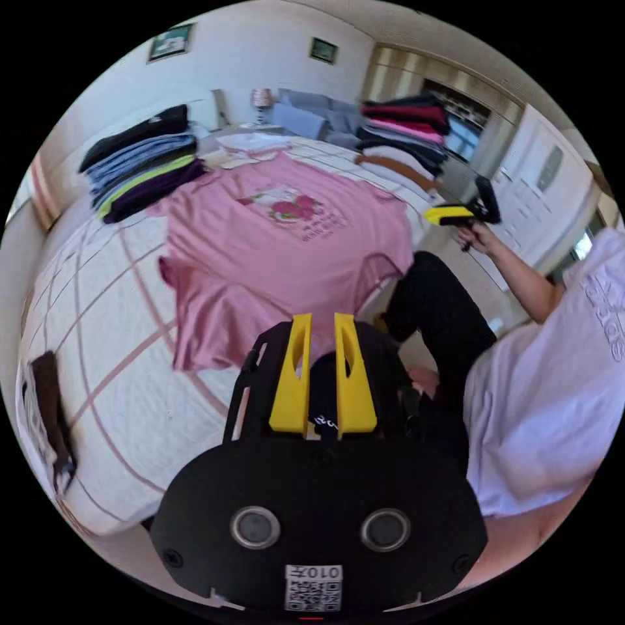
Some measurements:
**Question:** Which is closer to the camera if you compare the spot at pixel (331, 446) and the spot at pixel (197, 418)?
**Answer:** The spot at pixel (331, 446)

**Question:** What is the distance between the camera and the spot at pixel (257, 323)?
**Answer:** 22.3 cm

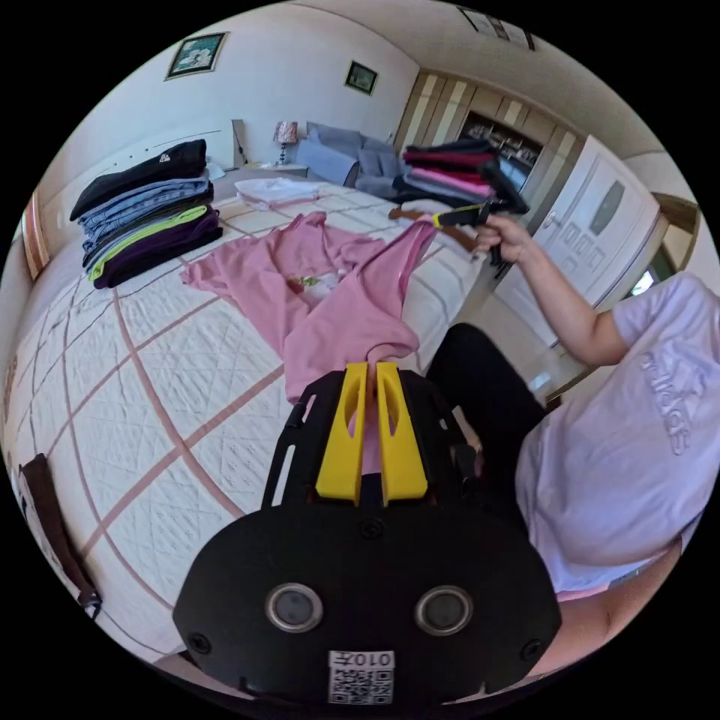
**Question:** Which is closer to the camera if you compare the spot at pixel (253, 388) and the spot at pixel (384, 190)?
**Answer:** The spot at pixel (253, 388)

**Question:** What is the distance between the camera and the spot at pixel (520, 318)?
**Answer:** 193.0 cm

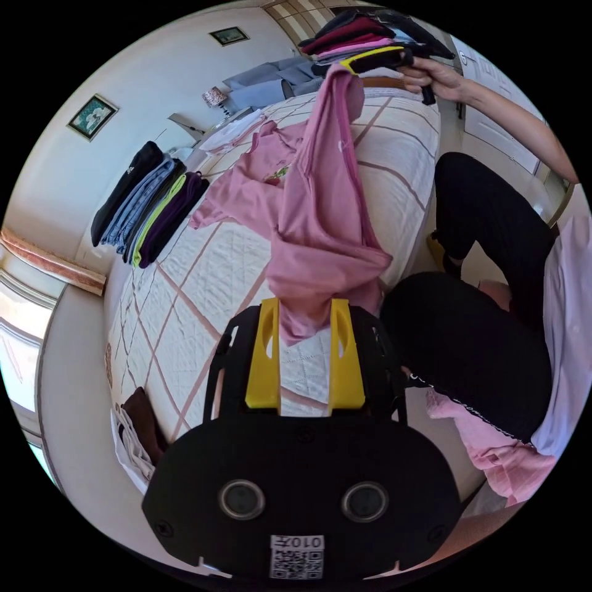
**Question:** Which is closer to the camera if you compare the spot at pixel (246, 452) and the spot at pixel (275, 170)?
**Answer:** The spot at pixel (246, 452)

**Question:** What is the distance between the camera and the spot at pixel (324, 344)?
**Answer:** 19.4 cm

